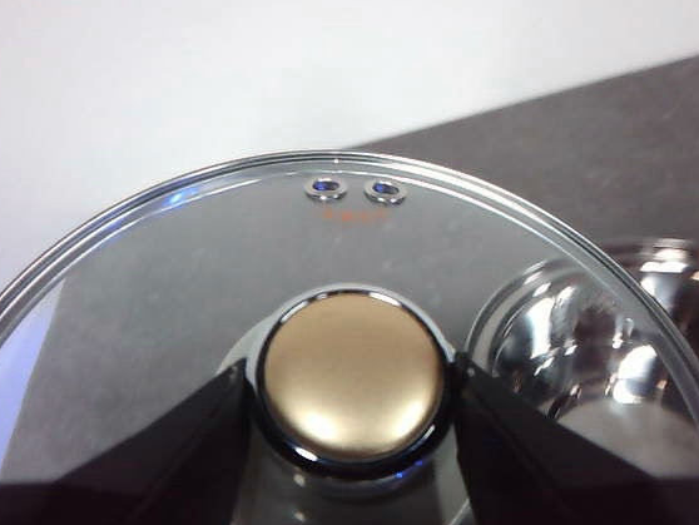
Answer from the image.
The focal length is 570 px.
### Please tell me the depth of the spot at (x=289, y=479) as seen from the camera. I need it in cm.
12.0

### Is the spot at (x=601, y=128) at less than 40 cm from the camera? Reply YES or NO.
NO

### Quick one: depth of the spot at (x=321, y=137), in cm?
83.6

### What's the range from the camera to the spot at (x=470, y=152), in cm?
79.8

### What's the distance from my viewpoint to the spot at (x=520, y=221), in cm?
22.3

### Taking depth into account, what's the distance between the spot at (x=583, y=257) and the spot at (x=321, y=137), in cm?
66.6

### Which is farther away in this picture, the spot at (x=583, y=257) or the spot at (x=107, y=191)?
spot at (x=107, y=191)

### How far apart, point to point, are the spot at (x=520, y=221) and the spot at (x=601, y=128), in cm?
63.5

